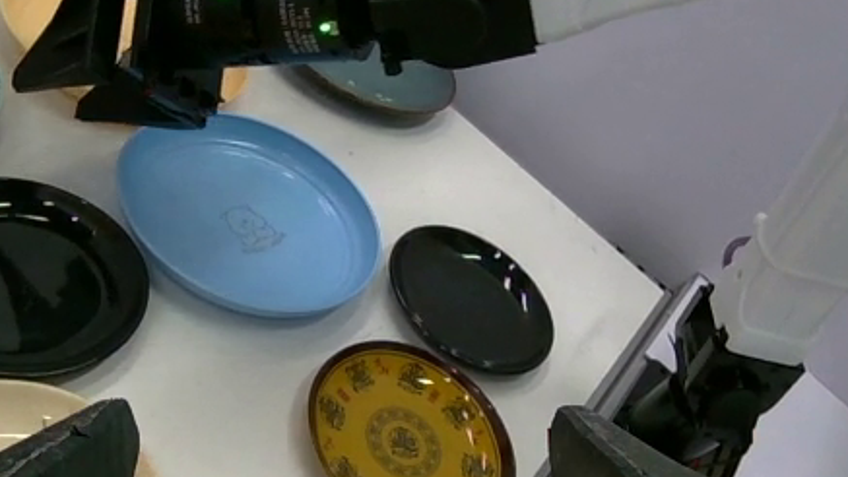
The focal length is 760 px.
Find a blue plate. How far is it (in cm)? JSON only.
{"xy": [239, 210], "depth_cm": 57.5}
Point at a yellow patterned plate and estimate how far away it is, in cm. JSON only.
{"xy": [408, 435], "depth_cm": 51.3}
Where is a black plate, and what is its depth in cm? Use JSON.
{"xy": [6, 278], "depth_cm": 44.5}
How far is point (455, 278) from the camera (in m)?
0.633
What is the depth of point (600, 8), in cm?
35.3
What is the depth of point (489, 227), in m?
0.717
